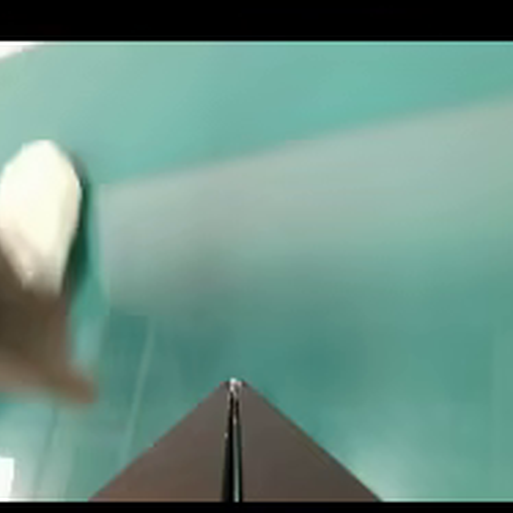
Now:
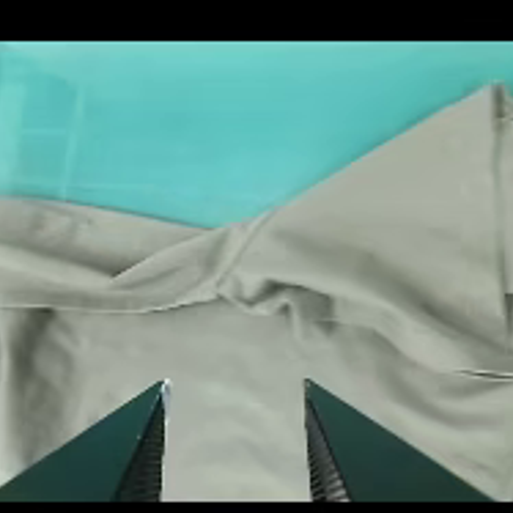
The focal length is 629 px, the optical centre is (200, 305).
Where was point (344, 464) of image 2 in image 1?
on the gripper
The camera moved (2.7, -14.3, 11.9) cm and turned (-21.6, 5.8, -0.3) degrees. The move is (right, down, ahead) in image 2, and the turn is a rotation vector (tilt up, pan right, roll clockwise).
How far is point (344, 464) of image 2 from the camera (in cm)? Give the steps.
Match in image 1: it moves with the camera, so can't triangulate
Depth: about 13.5 cm
